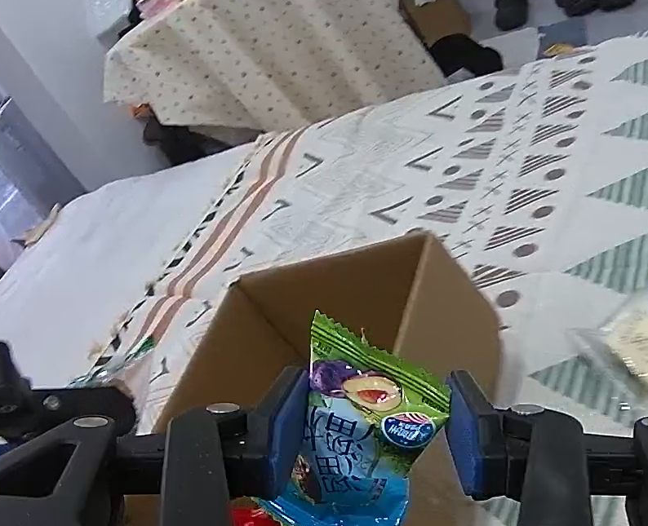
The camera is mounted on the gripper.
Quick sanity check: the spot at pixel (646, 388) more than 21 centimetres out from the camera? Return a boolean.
True

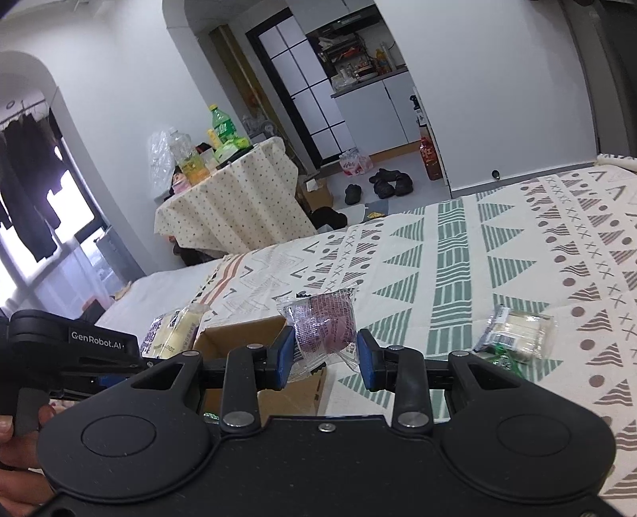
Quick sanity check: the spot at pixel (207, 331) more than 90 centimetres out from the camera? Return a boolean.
False

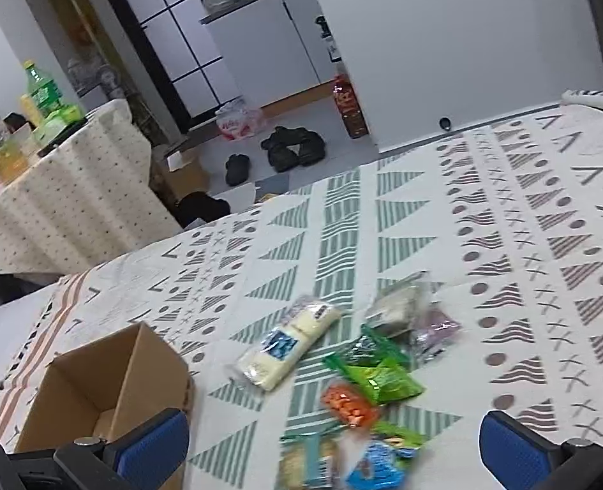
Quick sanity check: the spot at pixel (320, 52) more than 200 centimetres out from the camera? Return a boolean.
True

